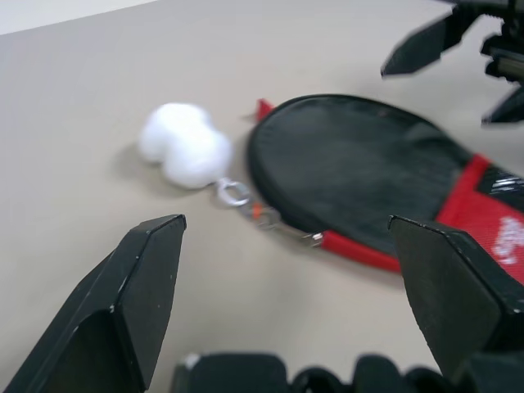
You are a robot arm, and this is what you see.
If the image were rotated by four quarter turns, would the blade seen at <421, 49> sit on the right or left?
Right

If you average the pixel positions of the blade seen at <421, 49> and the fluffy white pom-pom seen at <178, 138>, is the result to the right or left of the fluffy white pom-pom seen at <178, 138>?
Right

